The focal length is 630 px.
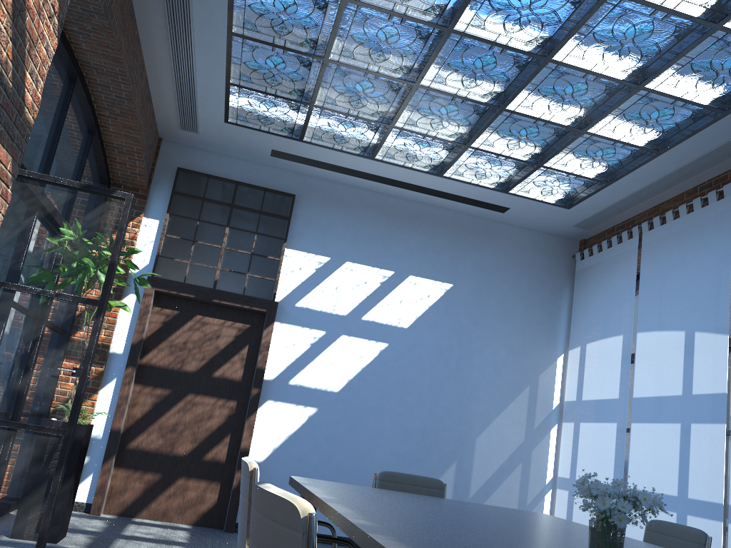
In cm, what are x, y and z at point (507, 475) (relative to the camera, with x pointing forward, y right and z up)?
(727, 163, -203)

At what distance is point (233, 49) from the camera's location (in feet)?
17.0

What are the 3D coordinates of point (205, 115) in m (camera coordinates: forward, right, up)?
(6.35, -1.61, 1.84)

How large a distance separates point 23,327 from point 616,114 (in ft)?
15.4

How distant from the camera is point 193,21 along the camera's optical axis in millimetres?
4853

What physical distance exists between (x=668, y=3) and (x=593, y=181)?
8.57 feet

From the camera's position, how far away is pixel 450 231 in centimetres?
768

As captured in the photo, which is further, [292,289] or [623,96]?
[292,289]

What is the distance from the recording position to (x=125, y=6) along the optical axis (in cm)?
457

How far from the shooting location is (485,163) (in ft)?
21.0

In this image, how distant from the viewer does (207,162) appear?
23.4 ft

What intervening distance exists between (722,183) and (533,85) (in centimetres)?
219

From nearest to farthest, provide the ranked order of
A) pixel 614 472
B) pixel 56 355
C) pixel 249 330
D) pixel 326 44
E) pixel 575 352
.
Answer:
pixel 56 355 < pixel 326 44 < pixel 614 472 < pixel 249 330 < pixel 575 352

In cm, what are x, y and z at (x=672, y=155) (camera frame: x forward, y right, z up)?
(567, 275, 129)

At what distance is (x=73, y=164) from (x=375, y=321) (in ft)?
11.4

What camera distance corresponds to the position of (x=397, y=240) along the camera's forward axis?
7493 millimetres

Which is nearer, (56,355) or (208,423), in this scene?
(56,355)

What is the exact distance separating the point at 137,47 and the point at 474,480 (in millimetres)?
5528

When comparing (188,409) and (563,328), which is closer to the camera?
(188,409)

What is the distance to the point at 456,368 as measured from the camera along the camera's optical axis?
24.2ft

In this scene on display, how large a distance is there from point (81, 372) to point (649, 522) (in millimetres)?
3596

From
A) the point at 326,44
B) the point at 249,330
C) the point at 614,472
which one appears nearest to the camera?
the point at 326,44

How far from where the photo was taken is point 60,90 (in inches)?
194
